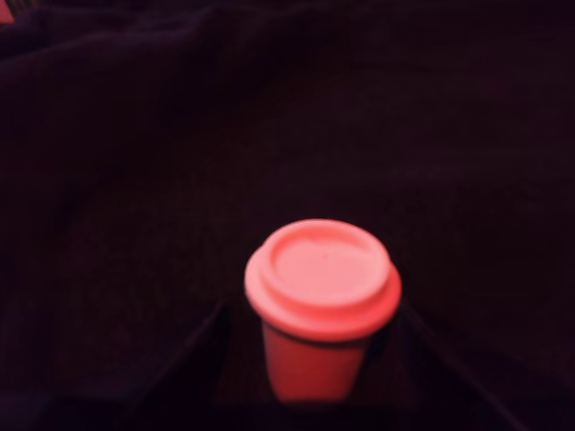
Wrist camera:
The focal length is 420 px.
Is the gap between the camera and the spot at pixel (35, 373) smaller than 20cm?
yep
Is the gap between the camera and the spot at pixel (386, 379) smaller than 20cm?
yep
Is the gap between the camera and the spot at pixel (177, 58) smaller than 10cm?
nope
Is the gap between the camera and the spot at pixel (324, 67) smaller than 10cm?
nope
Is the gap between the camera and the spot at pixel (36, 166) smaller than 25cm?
yep
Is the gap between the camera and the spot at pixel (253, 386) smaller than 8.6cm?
nope
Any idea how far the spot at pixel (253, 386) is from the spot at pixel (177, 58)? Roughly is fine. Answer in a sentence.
The spot at pixel (177, 58) lies at a distance from the spot at pixel (253, 386) of about 14cm.
